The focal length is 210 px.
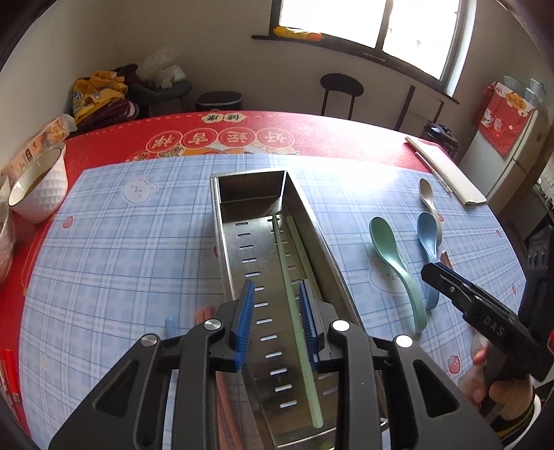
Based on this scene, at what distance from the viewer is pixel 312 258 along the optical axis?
0.677ft

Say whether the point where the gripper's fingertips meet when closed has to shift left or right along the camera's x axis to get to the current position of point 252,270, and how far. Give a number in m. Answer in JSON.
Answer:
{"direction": "left", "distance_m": 0.023}

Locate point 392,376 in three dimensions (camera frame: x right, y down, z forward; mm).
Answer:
(42, 52, 54)

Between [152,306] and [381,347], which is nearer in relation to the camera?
[381,347]

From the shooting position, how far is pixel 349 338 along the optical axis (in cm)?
6.7

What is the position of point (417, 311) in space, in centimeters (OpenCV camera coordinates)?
(14.8, 8.4, 17.5)

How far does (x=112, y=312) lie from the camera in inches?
6.16

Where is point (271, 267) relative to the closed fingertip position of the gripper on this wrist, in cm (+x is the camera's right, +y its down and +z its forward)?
(-0.3, 0.3, 8.2)

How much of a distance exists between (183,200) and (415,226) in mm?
336

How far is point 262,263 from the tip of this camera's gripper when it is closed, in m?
0.09

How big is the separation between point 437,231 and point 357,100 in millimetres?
1176

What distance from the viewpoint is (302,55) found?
2.780 feet

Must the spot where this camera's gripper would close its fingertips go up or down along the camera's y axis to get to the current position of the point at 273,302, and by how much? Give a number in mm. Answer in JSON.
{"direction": "down", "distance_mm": 32}

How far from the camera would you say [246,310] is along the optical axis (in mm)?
90

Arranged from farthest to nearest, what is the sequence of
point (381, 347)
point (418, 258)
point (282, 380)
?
point (418, 258), point (282, 380), point (381, 347)

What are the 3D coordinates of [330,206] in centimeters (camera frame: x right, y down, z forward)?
(7.3, -3.2, 27.7)

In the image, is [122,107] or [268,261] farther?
[122,107]

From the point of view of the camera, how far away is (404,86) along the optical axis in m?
0.96

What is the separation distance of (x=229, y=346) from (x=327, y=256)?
5.10 inches

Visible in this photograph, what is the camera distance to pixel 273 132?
1.294 feet

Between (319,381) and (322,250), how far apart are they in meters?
0.12

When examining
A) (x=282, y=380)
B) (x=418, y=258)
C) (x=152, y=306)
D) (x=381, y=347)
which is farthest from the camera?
(x=418, y=258)

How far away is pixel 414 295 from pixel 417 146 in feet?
1.50

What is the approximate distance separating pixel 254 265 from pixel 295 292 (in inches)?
1.92

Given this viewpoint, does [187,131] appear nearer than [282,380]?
No

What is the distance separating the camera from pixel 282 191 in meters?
0.27

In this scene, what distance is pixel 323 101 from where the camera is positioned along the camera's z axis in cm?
104.2
